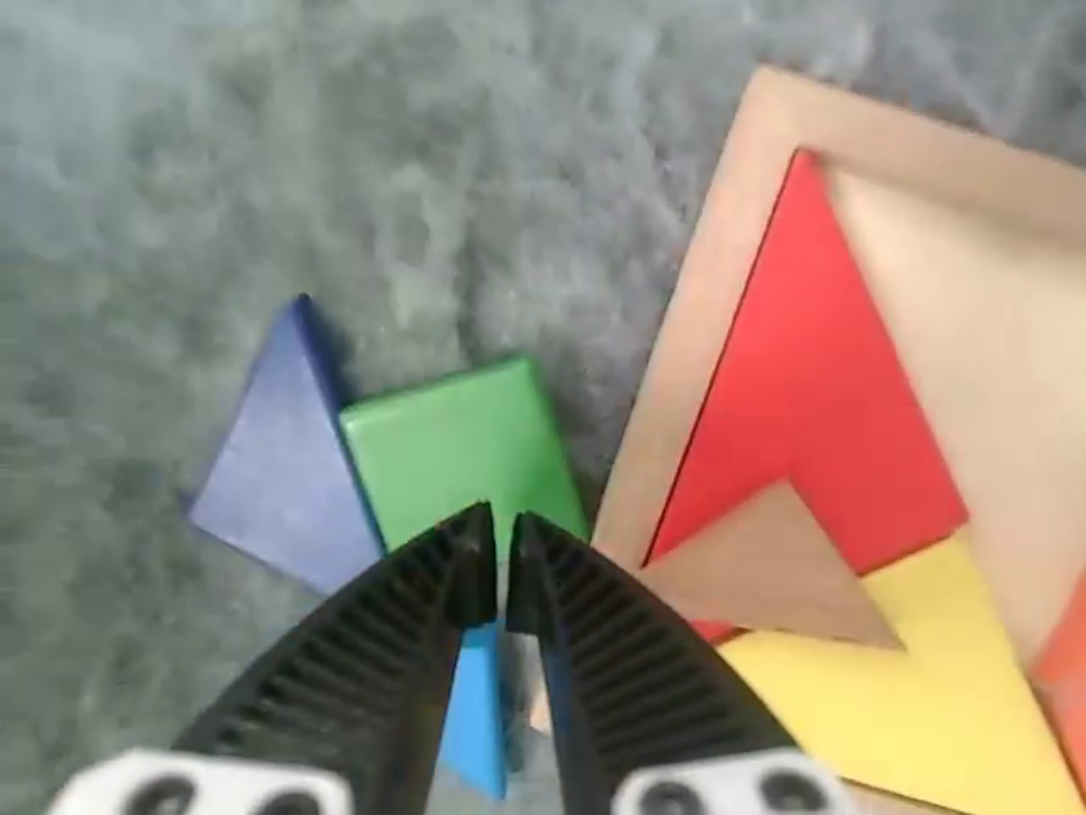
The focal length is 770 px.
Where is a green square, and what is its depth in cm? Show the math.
Location: (450, 449)
Edge pixels: (366, 501), (561, 443)
Size in the image = sqrt((561 - 366)^2 + (501 - 443)^2) = 203 px
Actual size: about 3.7 cm
Depth = focal length * actual size / size in the image = 770 * 3.7 / 203 = 14.0 cm
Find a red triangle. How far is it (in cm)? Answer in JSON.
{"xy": [815, 410], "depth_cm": 13.0}
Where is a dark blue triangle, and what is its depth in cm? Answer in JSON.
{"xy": [280, 460], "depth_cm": 13.9}
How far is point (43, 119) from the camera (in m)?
0.141
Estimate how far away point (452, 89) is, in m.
0.133
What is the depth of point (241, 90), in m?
0.136
